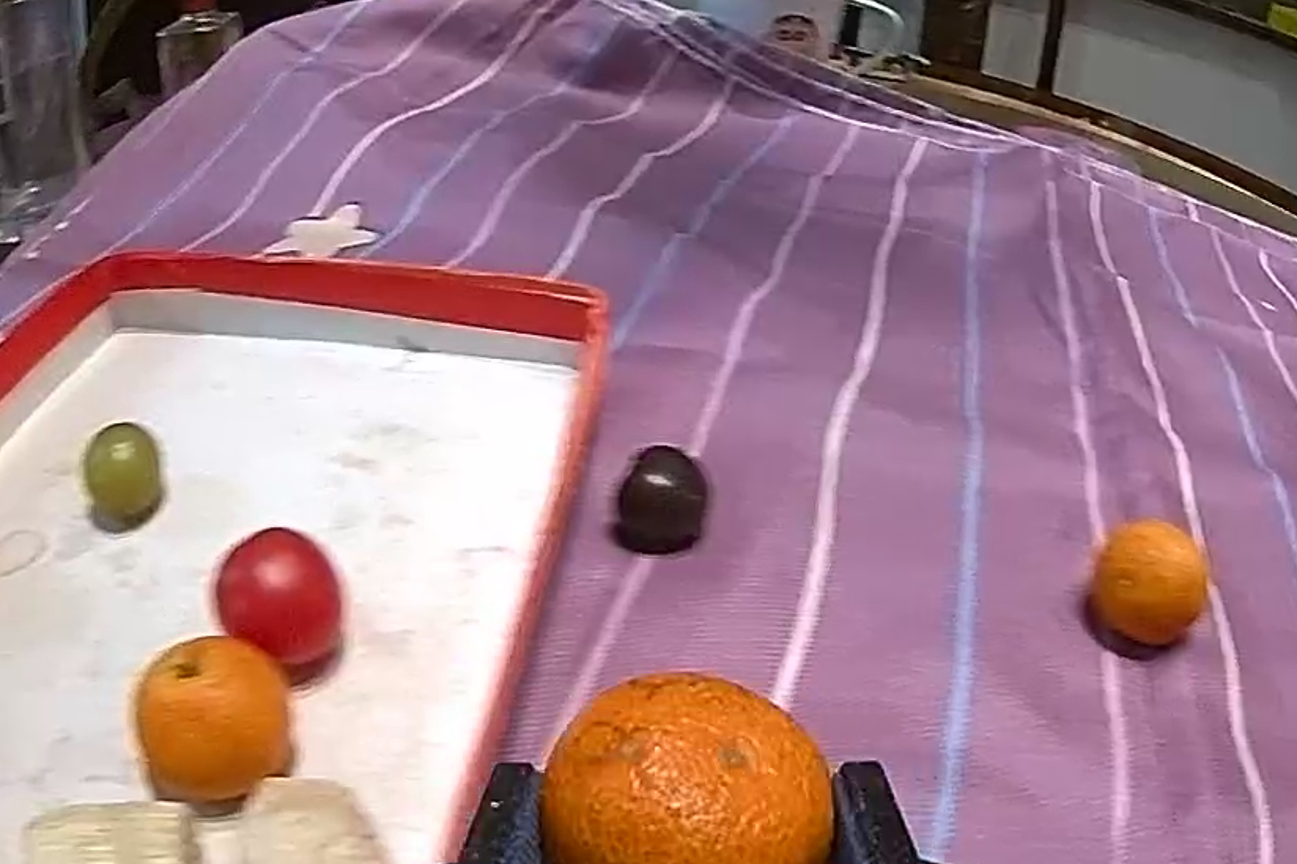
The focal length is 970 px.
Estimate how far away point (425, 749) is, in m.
0.201
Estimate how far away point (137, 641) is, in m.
0.212
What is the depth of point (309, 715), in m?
0.204
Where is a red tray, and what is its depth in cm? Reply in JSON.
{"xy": [561, 487], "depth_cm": 23.0}
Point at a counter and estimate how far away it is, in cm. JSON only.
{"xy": [1245, 424], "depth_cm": 35.5}
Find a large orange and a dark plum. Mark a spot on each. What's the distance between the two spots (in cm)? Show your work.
Large orange: pixel (690, 809), depth ~ 10.2 cm
Dark plum: pixel (663, 498), depth ~ 25.1 cm
Gap in the image plane ~ 4.0 cm
Depth gap = 25.1 - 10.2 = 14.9 cm
Distance = sqrt(gap in the image plane**2 + depth gap**2) = sqrt(4.0**2 + 14.9**2) = 15.4 cm
